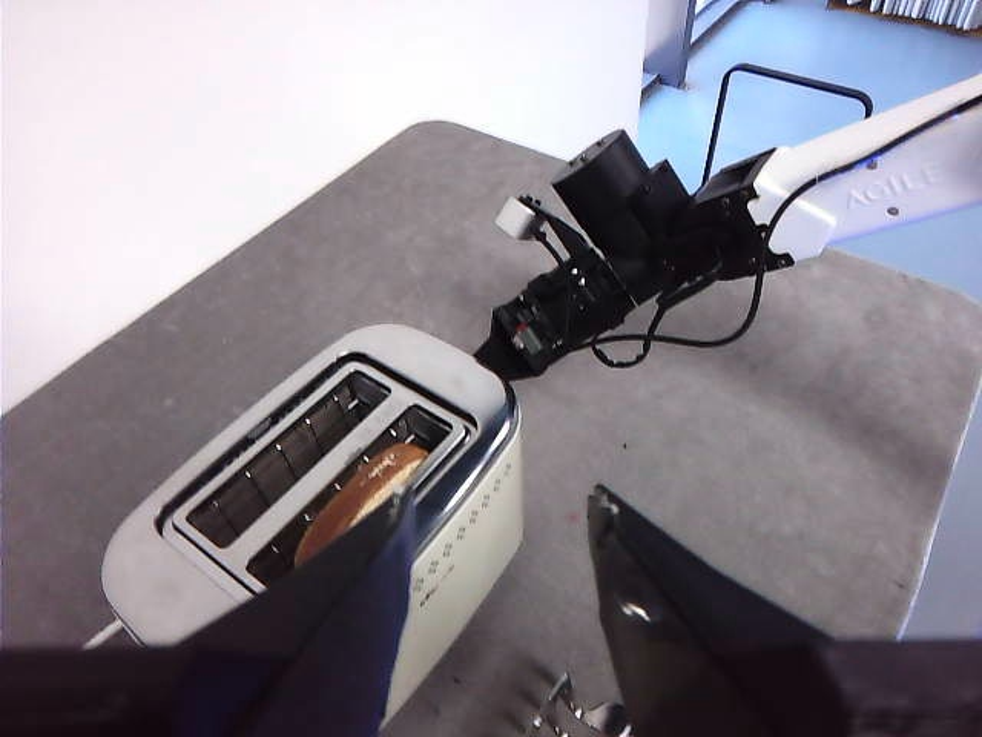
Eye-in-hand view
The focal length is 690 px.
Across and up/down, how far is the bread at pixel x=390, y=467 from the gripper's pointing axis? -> 6.8 centimetres to the left, 13.2 centimetres down
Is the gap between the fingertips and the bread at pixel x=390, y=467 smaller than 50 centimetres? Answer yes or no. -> Yes
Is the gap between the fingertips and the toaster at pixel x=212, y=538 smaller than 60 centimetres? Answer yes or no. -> Yes
